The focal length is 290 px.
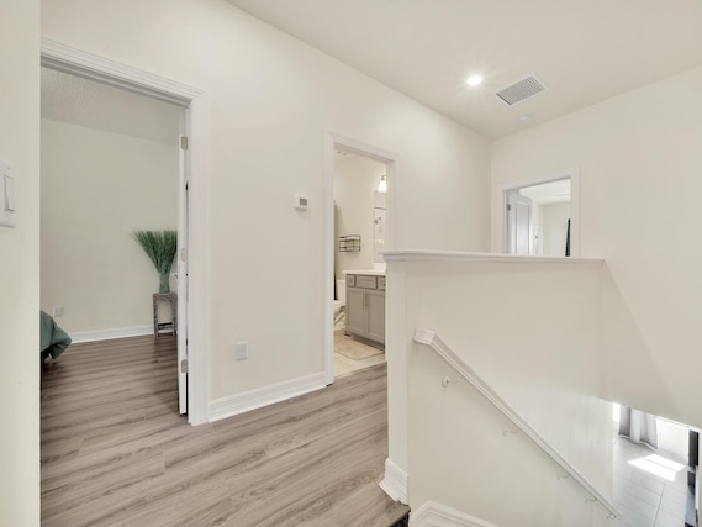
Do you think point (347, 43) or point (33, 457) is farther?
point (347, 43)

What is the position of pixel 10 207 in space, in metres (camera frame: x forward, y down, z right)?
(0.66, -0.12, -0.74)

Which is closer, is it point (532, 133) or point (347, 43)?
point (347, 43)

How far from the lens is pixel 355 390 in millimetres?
2341

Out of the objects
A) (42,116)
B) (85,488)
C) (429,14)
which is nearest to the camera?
(85,488)

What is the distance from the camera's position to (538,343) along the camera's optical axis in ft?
7.43

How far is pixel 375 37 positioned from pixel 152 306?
14.2ft

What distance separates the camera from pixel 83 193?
12.5 ft

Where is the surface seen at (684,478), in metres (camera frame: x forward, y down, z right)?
(4.06, 3.09, 4.80)

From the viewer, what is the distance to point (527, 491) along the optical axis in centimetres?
197

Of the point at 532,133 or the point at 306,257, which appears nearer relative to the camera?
the point at 306,257

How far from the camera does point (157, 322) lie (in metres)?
3.97

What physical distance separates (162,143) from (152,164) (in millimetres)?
355

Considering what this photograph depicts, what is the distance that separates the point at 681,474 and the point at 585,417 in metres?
3.06

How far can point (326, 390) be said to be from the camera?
234 cm

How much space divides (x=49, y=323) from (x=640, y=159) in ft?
19.7

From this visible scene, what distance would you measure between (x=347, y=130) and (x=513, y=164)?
8.82 ft

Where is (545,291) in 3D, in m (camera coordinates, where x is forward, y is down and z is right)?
(2.35, 0.23, 1.61)

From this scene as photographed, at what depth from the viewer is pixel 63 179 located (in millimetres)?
3717

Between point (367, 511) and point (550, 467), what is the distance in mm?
1792

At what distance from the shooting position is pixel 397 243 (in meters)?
3.08

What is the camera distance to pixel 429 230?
341 centimetres

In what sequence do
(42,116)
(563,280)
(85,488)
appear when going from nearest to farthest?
(85,488) < (563,280) < (42,116)
